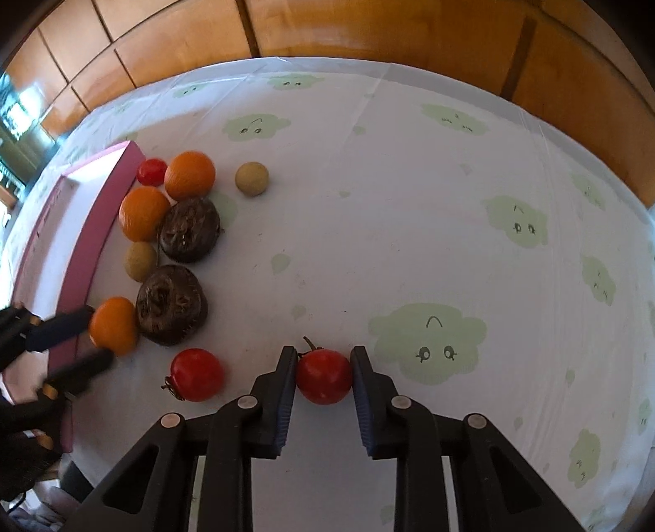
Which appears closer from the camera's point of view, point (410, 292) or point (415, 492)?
point (415, 492)

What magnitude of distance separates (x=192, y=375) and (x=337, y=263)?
97 millimetres

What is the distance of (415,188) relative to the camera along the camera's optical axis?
162 millimetres

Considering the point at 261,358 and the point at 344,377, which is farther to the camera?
the point at 261,358

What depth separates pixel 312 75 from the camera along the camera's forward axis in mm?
239

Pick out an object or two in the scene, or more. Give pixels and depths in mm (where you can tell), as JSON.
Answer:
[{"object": "wooden panelled wall", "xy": [370, 28]}, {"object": "red tomato", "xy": [324, 376], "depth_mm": 98}]

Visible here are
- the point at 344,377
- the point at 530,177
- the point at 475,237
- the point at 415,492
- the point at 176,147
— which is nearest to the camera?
the point at 415,492

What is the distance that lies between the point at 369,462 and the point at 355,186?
0.165 m

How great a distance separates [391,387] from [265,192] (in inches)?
5.65

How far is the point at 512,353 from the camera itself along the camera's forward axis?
0.375 ft

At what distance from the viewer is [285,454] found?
0.334ft

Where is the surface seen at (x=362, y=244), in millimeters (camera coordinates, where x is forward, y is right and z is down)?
(147, 20, -13)

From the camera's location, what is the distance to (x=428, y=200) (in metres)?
0.158

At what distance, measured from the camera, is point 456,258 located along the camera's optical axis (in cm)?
14.1

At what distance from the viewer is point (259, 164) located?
0.159 meters

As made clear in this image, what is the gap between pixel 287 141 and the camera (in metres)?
0.190

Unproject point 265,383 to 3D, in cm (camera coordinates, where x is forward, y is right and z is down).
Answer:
(8.4, -2.3, 4.2)

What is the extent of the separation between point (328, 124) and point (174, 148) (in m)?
0.153
